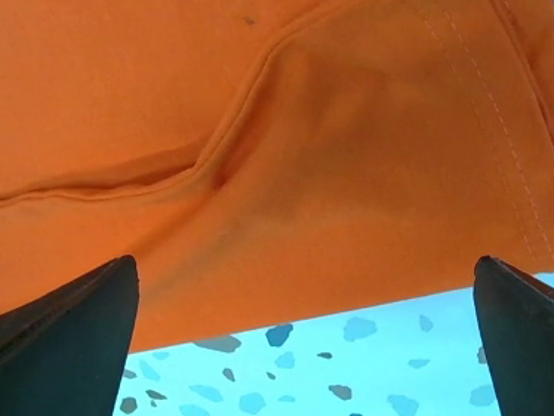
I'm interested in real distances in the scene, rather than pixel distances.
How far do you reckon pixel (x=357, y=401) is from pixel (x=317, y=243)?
approx. 8.8 cm
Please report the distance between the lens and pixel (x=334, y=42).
approx. 17.7 cm
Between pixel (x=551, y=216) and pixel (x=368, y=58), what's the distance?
approx. 7.9 cm
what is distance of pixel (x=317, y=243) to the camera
approx. 21.6 cm
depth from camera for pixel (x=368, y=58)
approx. 17.8 cm
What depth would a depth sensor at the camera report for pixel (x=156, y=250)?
approx. 23.2 cm
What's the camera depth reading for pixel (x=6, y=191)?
approx. 24.3 cm
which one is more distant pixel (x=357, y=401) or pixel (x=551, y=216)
pixel (x=357, y=401)
